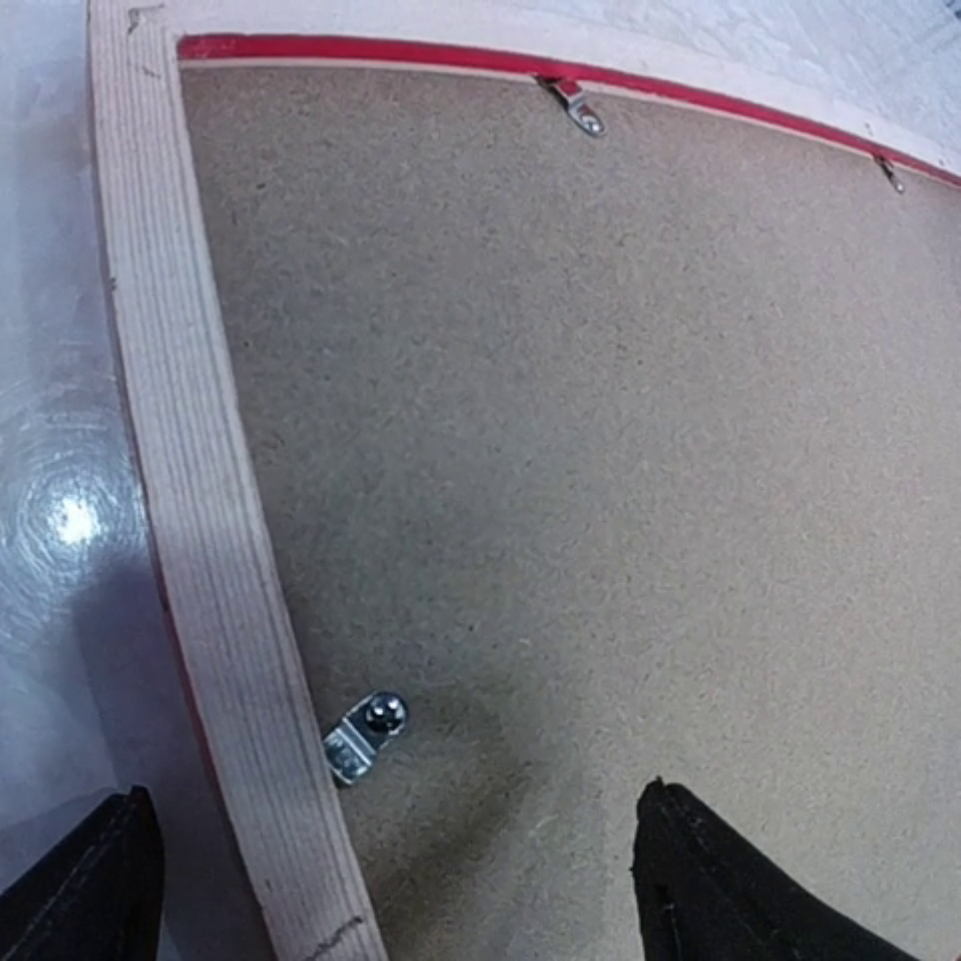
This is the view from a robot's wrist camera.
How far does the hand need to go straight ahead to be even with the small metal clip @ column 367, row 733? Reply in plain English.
For the fingertips to be even with the small metal clip @ column 367, row 733, the arm must advance 1.1 cm.
